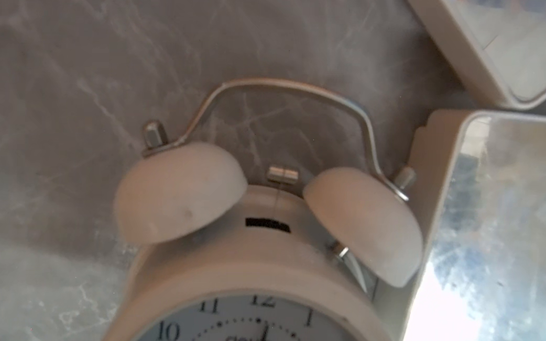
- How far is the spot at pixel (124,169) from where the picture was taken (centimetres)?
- 11 centimetres.
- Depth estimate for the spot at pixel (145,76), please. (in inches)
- 4 inches.
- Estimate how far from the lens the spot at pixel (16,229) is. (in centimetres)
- 11 centimetres.
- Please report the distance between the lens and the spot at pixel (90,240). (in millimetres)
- 116 millimetres.
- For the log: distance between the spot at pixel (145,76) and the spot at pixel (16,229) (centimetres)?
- 7 centimetres.
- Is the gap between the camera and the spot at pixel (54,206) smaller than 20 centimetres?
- Yes.
